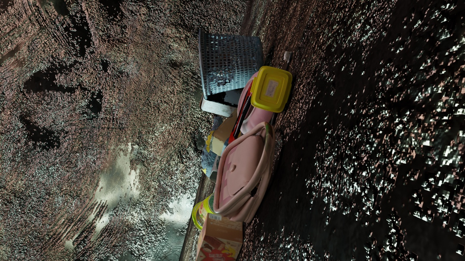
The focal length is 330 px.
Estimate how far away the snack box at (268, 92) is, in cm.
72.8
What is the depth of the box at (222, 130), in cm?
102.9
